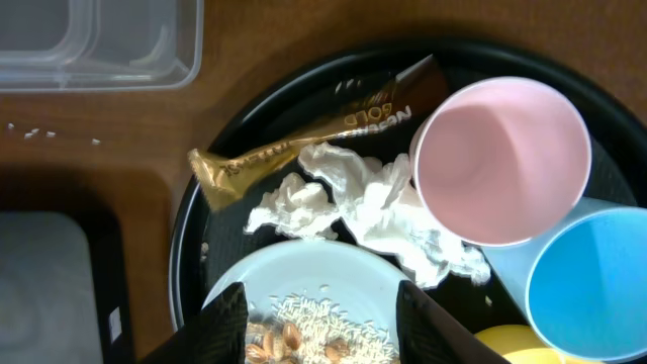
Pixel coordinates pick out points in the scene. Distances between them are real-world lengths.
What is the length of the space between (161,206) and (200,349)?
229 mm

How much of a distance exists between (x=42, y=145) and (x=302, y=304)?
9.80 inches

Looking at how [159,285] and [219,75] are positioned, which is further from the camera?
[159,285]

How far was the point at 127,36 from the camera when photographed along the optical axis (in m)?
0.240

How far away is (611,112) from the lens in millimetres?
202

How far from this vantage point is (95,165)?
0.265m

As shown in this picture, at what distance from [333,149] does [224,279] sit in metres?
0.123

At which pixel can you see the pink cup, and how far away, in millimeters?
[502, 162], 202 millimeters

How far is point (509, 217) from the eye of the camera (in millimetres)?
167

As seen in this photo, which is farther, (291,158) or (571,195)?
(291,158)

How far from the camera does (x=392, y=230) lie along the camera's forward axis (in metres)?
0.210

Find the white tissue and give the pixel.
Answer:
[354,207]

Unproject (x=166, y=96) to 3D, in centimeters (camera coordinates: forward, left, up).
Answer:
(25.2, 12.2, 6.6)

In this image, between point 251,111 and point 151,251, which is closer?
point 251,111

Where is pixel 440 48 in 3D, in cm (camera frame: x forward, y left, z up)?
(20.9, -7.4, 8.6)

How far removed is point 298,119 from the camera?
9.40 inches

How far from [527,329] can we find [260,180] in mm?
215

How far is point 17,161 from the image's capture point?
0.271 m

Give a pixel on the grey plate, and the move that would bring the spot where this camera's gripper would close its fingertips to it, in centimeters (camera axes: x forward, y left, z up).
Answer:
[303, 278], offset (15.3, 1.5, -3.9)

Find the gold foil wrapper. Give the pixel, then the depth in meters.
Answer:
(303, 142), 0.202 meters

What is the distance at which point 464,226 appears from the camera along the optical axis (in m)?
0.165
